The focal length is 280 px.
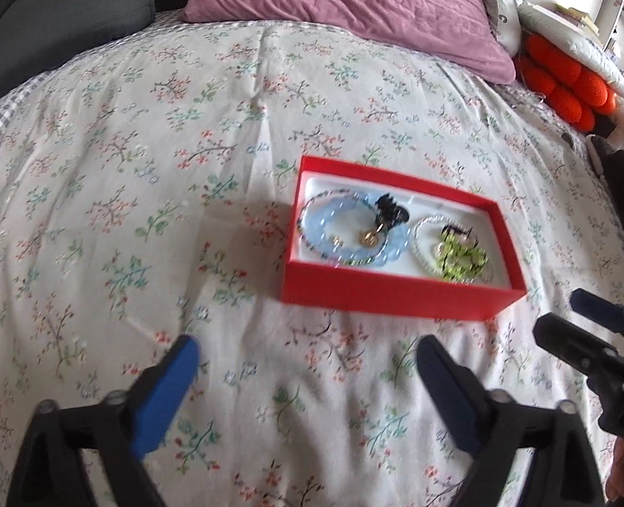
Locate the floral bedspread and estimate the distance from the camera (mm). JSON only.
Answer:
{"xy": [133, 203], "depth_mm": 209}

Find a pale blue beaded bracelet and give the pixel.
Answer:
(317, 221)

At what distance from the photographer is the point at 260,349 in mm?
175

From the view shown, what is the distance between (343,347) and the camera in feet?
0.608

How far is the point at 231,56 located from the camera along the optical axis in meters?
0.311

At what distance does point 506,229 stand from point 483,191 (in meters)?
0.124

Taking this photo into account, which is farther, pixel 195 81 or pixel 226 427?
pixel 195 81

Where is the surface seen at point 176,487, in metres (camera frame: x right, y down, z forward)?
(-0.084, 0.146, 0.114)

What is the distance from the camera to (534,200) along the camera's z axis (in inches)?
12.14

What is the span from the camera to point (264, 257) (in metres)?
0.208

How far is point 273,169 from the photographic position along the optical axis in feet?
0.826

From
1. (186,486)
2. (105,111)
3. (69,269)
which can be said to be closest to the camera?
(186,486)

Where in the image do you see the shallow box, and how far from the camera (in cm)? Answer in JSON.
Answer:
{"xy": [402, 294], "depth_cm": 17.2}

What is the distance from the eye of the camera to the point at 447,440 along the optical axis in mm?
159

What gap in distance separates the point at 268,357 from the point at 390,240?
11.3 cm

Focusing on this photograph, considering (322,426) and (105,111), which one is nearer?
(322,426)

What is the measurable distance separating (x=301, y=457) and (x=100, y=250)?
217 mm

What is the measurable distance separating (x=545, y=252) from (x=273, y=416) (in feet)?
1.184

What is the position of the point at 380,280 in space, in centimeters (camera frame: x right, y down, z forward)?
(4.0, 1.6, 16.0)

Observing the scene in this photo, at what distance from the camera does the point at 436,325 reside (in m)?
0.201
